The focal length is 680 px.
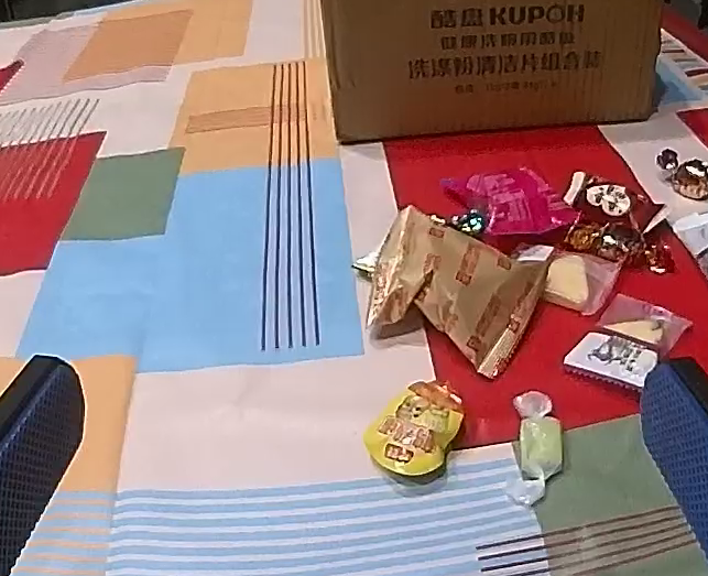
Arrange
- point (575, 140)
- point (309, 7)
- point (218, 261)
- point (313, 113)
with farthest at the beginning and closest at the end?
1. point (309, 7)
2. point (313, 113)
3. point (575, 140)
4. point (218, 261)

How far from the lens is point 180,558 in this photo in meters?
0.244

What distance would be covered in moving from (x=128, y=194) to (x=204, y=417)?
20.3 centimetres

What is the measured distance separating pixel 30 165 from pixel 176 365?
26.0 cm

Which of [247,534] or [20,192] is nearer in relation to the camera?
[247,534]

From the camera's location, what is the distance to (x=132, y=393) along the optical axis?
1.009ft

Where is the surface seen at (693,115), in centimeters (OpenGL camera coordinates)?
(26.0, 12.3, -45.8)

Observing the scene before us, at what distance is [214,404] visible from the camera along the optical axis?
302mm

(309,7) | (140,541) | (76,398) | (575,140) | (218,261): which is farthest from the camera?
(309,7)

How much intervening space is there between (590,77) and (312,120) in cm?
20.6

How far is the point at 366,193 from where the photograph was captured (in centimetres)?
41.6

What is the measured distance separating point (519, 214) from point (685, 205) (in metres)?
0.118

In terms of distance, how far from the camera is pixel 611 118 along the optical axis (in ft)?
1.484

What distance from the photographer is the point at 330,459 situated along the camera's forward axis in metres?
0.277

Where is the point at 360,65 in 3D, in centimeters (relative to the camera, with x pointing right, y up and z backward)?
(0.4, 14.2, -41.8)

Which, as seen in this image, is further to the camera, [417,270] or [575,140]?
[575,140]

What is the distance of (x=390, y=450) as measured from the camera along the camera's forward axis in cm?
26.2

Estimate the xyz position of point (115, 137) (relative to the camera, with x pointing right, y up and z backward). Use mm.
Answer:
(-188, 113, -497)

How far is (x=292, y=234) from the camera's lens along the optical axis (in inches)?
15.42

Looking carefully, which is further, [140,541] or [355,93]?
[355,93]

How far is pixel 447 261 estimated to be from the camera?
306 mm

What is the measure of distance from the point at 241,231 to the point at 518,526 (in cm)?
23.6

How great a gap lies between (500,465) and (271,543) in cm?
9.6
